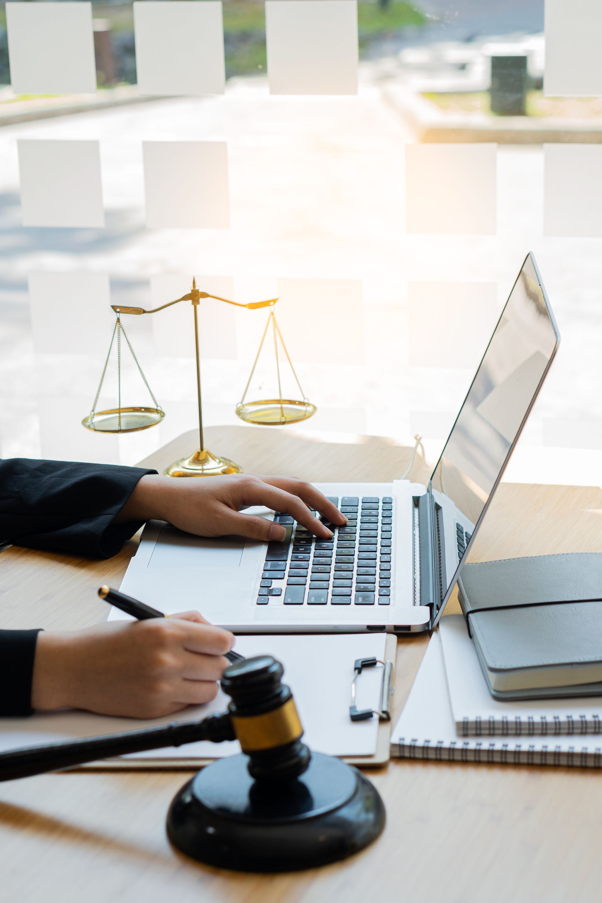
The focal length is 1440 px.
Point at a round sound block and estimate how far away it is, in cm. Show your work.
Location: (275, 816)
Endpoints: (167, 822), (383, 811)
Apparent span = sqrt((383 - 167)^2 + (822 - 811)^2) = 216 px
Real span ≈ 11.7 cm
Distance = focal length * real span / apparent span = 1440 * 11.7 / 216 = 78.0 cm
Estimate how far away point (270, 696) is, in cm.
77.1
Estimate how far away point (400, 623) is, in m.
0.95
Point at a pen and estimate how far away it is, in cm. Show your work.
Location: (142, 611)
Endpoints: (98, 590), (241, 658)
Apparent span = sqrt((241 - 98)^2 + (658 - 590)^2) = 158 px
Real span ≈ 9.5 cm
Distance = focal length * real span / apparent span = 1440 * 9.5 / 158 = 86.6 cm
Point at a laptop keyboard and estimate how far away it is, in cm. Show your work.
Location: (333, 559)
Endpoints: (257, 597), (391, 530)
Apparent span = sqrt((391 - 257)^2 + (597 - 530)^2) = 150 px
Real span ≈ 10.8 cm
Distance = focal length * real span / apparent span = 1440 * 10.8 / 150 = 103.7 cm
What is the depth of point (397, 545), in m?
1.07
